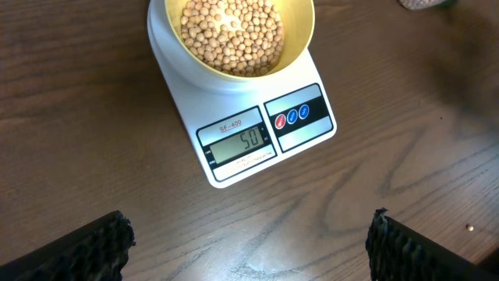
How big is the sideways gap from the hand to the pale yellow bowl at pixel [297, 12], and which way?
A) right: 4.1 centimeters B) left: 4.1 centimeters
A) right: 4.1 centimeters
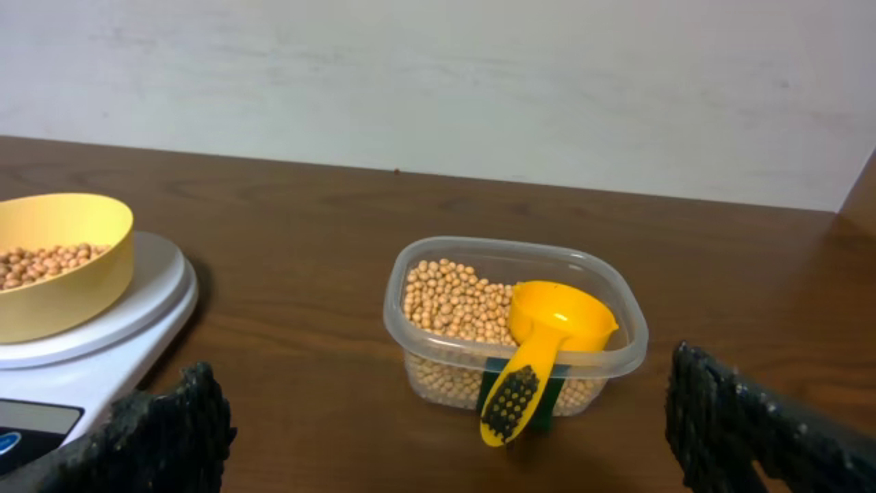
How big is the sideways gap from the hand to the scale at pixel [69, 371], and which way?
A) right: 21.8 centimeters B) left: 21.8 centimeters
B) left: 21.8 centimeters
